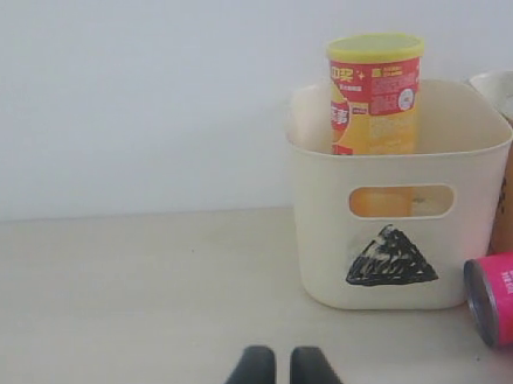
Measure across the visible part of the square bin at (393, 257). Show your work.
Real span ≈ 15.6 cm
Edge pixels: (295, 194), (498, 194)
Span in pixels = 498 - 295 = 203 px
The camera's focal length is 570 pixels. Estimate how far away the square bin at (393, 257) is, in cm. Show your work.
Distance from the camera = focal length × real span / span in pixels = 570 × 15.6 / 203 = 43.8 cm
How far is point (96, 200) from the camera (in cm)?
68.2
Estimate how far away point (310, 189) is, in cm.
43.9
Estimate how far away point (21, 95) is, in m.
0.616
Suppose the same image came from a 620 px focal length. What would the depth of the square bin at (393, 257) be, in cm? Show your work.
Distance from the camera = focal length × real span / span in pixels = 620 × 15.6 / 203 = 47.6 cm
